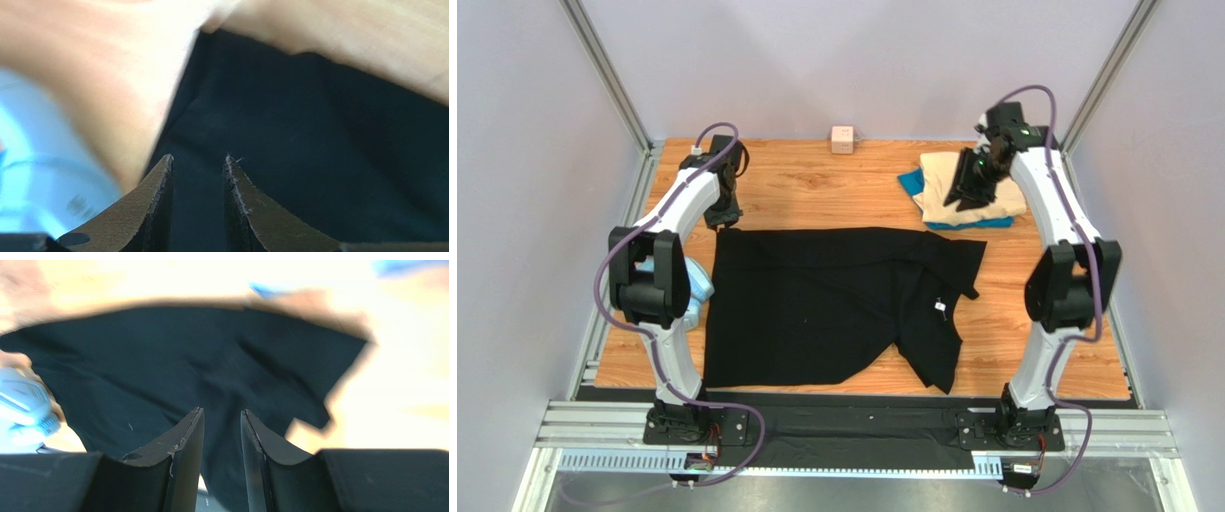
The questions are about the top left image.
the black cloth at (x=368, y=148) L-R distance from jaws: 9.7cm to the right
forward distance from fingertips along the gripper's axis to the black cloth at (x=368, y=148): 4.7cm
